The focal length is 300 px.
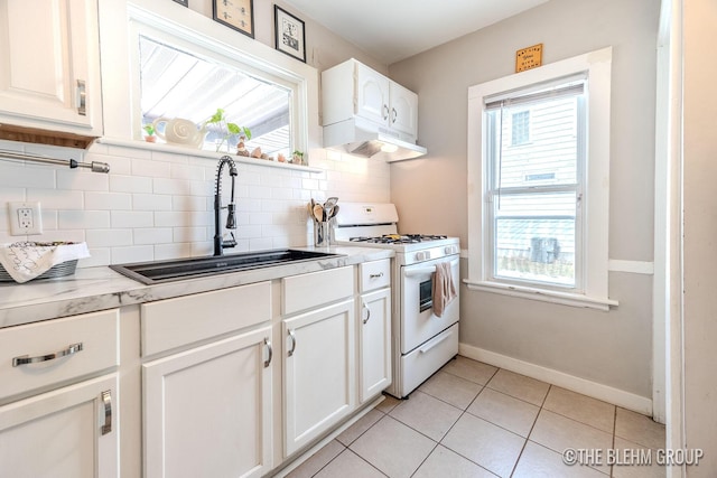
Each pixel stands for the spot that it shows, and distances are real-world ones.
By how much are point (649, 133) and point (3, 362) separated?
276 centimetres

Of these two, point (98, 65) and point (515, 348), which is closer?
point (98, 65)

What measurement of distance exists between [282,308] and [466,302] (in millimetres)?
1676

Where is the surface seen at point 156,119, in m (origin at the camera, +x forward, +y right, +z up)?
(1.58, -1.05, 0.62)

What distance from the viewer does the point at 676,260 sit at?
3.29 feet

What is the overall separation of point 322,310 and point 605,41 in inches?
89.2

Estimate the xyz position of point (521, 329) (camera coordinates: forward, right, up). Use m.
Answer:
(2.18, 1.17, -0.65)

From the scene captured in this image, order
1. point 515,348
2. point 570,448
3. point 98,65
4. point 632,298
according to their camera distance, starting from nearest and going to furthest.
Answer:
point 98,65
point 570,448
point 632,298
point 515,348

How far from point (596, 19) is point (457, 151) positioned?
1.08m

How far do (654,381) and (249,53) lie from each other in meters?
3.01

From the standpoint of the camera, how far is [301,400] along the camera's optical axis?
52.9 inches

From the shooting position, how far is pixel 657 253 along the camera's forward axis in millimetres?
1674

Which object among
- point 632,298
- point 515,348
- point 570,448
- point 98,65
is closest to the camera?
point 98,65

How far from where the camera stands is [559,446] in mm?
1502

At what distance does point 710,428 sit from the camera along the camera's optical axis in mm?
926

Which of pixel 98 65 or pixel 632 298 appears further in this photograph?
pixel 632 298

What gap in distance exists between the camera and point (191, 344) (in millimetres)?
1000

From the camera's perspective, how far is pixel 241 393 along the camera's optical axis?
113cm

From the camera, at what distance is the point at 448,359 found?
92.1 inches

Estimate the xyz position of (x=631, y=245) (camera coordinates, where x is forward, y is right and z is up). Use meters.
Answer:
(1.77, 1.60, -0.04)

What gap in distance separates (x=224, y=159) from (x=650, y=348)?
8.51ft

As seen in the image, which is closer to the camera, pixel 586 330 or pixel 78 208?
pixel 78 208

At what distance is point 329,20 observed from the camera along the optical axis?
218 cm
